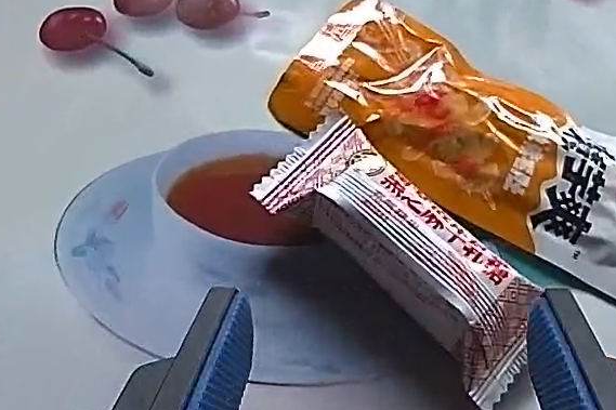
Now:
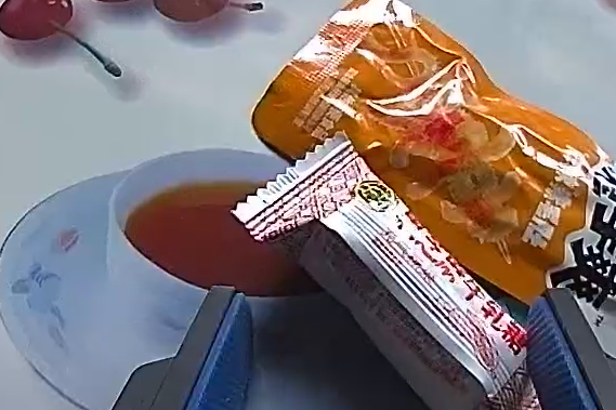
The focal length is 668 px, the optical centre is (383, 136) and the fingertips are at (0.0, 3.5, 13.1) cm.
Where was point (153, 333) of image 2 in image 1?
[196, 279]
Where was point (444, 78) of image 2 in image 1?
[427, 62]
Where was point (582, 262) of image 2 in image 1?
[557, 205]
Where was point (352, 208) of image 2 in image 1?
[346, 177]
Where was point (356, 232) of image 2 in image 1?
[351, 198]
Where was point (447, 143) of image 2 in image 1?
[434, 113]
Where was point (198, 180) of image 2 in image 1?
[227, 155]
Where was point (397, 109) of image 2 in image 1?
[389, 89]
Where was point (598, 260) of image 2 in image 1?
[570, 203]
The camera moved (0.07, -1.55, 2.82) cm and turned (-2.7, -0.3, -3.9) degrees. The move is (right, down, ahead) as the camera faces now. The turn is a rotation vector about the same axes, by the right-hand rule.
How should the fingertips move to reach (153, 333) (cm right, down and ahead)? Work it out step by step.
Same point in image 1: (196, 279)
Lens distortion: too large to triangulate
Depth by eye ~ 12.3 cm
Right of the camera ~ -4.6 cm
Down from the camera ~ 3.9 cm
Offset = (right, down, depth) - fingertips = (-4.6, 3.9, 12.3) - (0.0, 3.5, 13.1) = (-4.6, 0.4, -0.8) cm
Between the fingers? maybe
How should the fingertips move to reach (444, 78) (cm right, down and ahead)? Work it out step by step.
Same point in image 1: (427, 62)
Lens distortion: small
Without the rotation = (427, 62) rotated by (2.7, 0.3, 3.9) degrees = (437, 33)
Shift in y = 33 - 78 = -45 px
Pixels from centre = 33 - 136 = -103 px
Depth = (focal length * move down - pixels from centre * move ahead) / shift = (668 * (-1.55) - (-103) * 2.82) / (-45) = (-1035.4 - (-290.46)) / (-45) = -744.94 / (-45) = 16.6 cm
Right of the camera = (x - centre x) * depth / focal length = (444 - 383) * 16.6 / 668 = 1.5 cm
Down from the camera = (y - centre y) * depth / focal length = (78 - 136) * 16.6 / 668 = -1.4 cm
Offset = (right, down, depth) - fingertips = (1.5, -1.4, 16.6) - (0.0, 3.5, 13.1) = (1.5, -4.9, 3.5) cm
Between the fingers? no
